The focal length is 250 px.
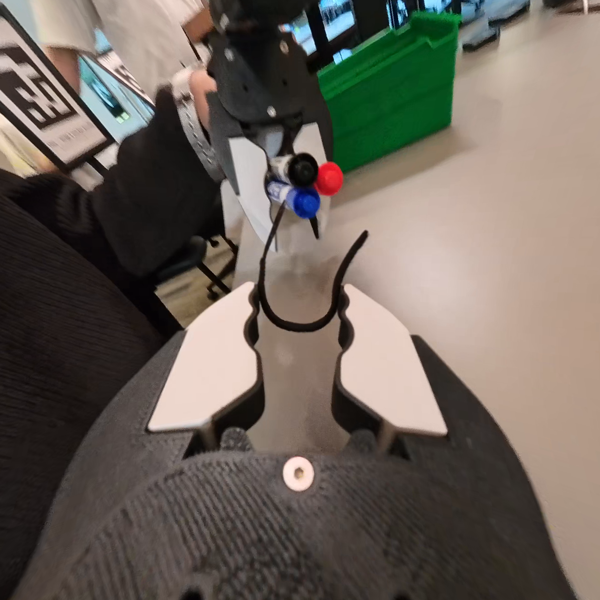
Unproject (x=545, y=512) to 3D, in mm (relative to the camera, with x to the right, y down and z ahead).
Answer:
(105, 91, 108)

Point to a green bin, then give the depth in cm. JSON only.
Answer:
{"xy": [389, 97], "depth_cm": 31.3}

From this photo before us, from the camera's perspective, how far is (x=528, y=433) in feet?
0.412

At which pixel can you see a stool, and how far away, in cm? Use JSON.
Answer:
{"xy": [194, 256], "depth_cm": 39.5}

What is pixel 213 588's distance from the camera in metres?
0.038

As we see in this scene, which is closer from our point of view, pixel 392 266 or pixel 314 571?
pixel 314 571

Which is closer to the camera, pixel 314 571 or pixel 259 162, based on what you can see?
pixel 314 571

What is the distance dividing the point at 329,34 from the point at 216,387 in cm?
186.9

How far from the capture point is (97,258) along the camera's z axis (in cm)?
31.4

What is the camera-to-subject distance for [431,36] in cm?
34.4

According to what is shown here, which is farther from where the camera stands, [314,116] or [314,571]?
[314,116]

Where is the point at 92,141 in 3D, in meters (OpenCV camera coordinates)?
(-0.598, -0.457, 0.725)

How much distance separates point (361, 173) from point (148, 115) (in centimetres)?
522.1

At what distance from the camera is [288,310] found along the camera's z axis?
0.261 metres

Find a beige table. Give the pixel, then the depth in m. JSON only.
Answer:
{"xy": [454, 292], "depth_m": 0.190}

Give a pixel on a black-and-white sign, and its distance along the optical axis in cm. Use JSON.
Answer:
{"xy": [39, 97], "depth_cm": 61.8}

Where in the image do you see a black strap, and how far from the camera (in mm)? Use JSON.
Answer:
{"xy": [298, 327], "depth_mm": 138}

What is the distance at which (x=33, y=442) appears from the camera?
19.2 cm

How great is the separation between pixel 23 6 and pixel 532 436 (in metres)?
5.019

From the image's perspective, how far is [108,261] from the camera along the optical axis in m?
0.325

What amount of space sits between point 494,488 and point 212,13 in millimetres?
286

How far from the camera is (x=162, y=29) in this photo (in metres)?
0.638
